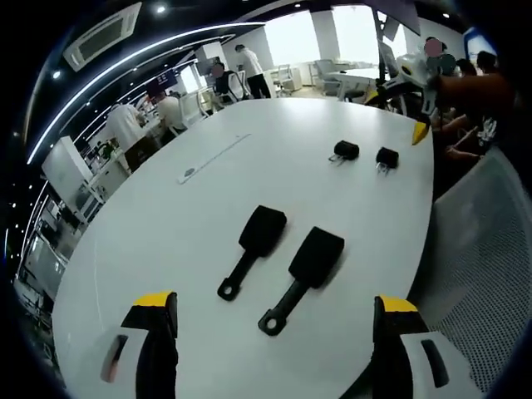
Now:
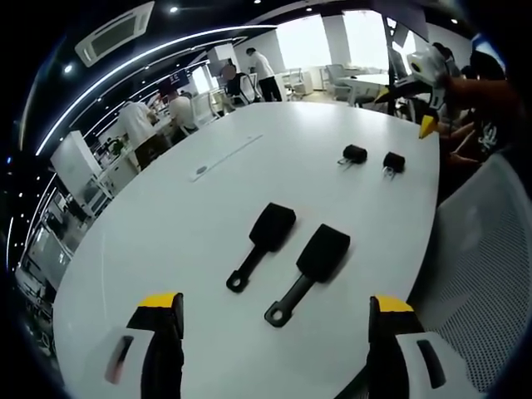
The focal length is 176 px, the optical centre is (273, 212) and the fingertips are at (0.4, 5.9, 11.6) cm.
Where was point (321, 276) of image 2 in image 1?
[315, 281]
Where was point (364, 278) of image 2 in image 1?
[361, 279]
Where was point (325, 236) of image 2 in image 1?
[317, 240]
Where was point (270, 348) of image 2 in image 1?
[265, 356]
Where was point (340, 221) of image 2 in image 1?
[332, 222]
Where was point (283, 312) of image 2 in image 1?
[277, 320]
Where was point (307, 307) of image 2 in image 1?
[302, 314]
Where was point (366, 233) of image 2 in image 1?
[359, 234]
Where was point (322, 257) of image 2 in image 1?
[315, 261]
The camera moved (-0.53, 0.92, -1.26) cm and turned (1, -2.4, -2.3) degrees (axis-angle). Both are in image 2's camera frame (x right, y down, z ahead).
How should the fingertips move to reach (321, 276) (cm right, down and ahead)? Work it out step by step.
Same point in image 1: (315, 281)
Lens distortion: too large to triangulate
Estimated depth ≈ 21.0 cm
Right of the camera ≈ 6.1 cm
Down from the camera ≈ 8.2 cm
Offset = (right, down, depth) − fingertips = (6.1, 8.2, 21.0) − (0.4, 5.9, 11.6) = (5.7, 2.3, 9.4) cm
Between the fingers? no
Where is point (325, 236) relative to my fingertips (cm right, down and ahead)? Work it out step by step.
Same point in image 1: (317, 240)
Lens distortion: small
Corrected for the turn = (317, 240) rotated by (-1, 2.4, 2.3) degrees = (324, 245)
Disparity in y = 245 − 236 = 9 px, too small to triangulate
Estimated depth ≈ 23.5 cm
Right of the camera ≈ 7.1 cm
Down from the camera ≈ 3.4 cm
Offset = (right, down, depth) − fingertips = (7.1, 3.4, 23.5) − (0.4, 5.9, 11.6) = (6.7, -2.5, 11.9) cm
Between the fingers? no
